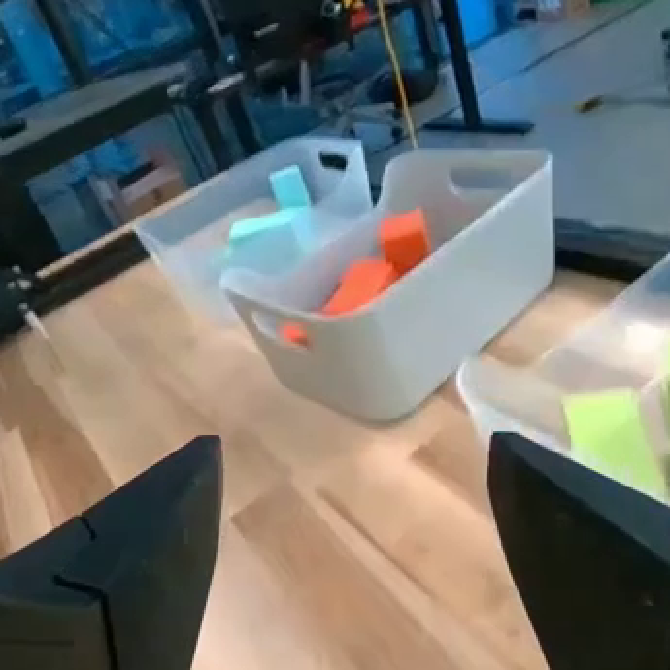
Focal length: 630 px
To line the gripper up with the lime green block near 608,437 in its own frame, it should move 115 millimetres to the right and 68 millimetres down.
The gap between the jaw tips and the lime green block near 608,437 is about 188 millimetres.
